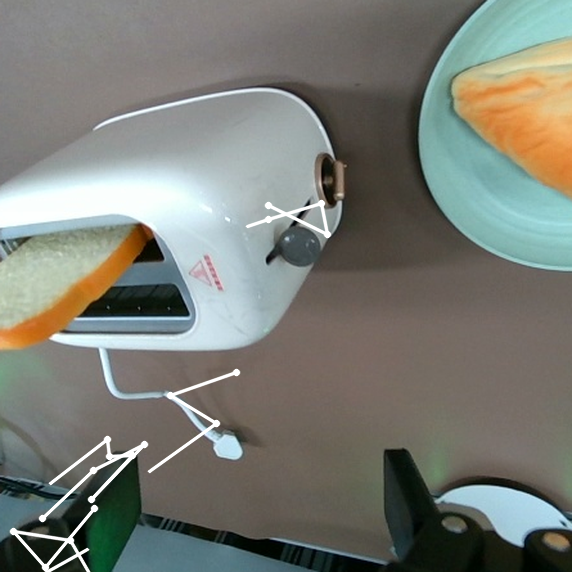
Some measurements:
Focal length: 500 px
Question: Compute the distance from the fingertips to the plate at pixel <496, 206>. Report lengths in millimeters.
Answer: About 278 millimetres.

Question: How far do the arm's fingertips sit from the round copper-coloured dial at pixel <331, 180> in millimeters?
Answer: About 234 millimetres.

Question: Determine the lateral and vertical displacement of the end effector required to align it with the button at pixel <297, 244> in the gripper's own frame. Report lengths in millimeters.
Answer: 10 millimetres to the right and 59 millimetres up.

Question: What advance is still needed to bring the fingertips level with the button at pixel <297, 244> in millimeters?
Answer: About 123 millimetres.

